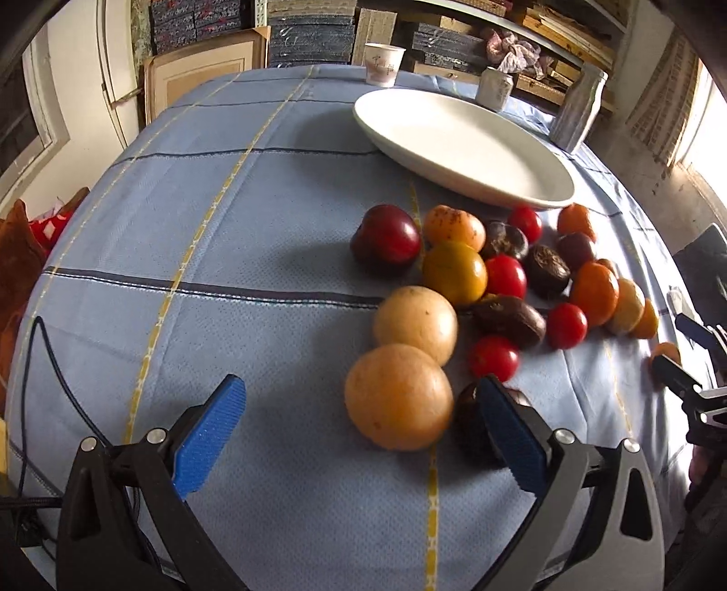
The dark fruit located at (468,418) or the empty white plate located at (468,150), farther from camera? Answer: The empty white plate
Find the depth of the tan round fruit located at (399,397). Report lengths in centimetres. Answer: 9.4cm
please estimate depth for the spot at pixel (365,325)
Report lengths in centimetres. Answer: 15.1cm
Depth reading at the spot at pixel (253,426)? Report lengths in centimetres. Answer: 11.5cm
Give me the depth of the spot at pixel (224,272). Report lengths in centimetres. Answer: 16.0cm
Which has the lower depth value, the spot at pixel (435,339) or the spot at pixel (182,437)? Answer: The spot at pixel (182,437)
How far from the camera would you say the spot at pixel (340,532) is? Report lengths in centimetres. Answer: 8.9cm
